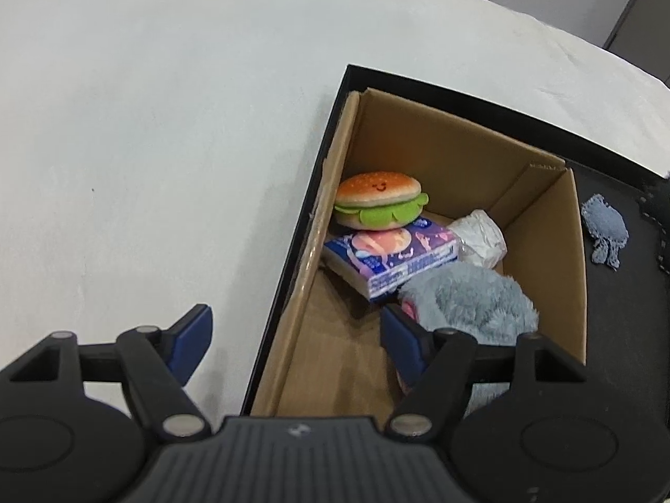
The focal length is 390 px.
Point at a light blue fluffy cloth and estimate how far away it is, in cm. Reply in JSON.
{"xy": [469, 298], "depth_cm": 18.4}
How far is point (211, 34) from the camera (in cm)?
40.2
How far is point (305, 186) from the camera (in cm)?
30.0
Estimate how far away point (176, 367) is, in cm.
10.1
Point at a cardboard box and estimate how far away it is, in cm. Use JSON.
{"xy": [327, 364], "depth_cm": 22.2}
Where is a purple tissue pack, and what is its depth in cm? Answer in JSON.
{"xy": [373, 261], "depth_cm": 20.9}
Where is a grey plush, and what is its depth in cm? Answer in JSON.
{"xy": [603, 220], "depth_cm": 27.6}
